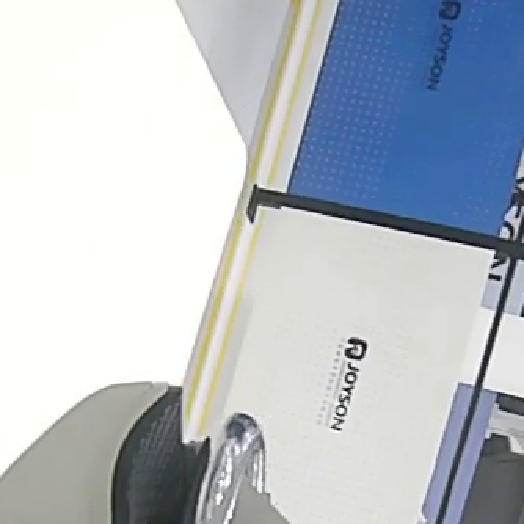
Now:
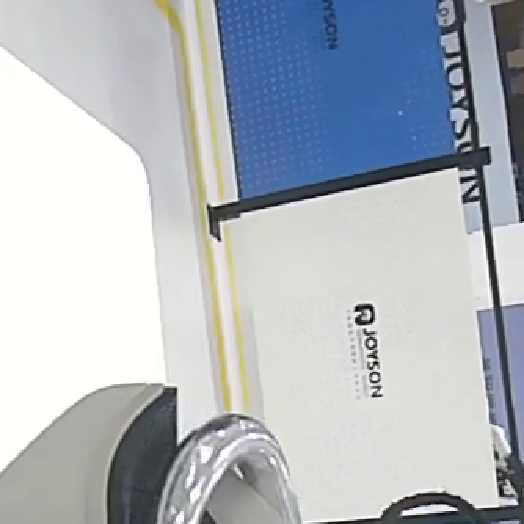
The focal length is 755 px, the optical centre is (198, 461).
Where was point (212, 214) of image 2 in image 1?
[256, 195]
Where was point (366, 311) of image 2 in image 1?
[358, 346]
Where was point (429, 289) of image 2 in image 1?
[420, 348]
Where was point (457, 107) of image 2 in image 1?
[515, 193]
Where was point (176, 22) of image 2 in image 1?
out of view
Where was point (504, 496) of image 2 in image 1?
out of view
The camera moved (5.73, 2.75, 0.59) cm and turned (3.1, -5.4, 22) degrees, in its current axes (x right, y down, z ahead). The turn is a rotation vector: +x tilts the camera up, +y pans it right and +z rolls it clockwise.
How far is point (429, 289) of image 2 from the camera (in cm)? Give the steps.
Same point in image 1: (420, 348)
Lens distortion: small
With the camera's turn undone = (420, 348) rotated by (-3.1, 5.4, -22) degrees = (443, 296)
Parallax in x = 443 - 429 = 14 px
Pixels from centre = 443 - 198 = 245 px
Depth = (focal length * move right - pixels from centre * move ahead) / parallax = (755 * 5.73 - 245 * 0.59) / 14 = (4326.15 - 144.55) / 14 = 4181.6 / 14 = 298.7 cm
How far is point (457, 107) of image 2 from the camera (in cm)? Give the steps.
Same point in image 1: (515, 193)
Lens distortion: too large to triangulate
Estimated depth ≈ 295.4 cm
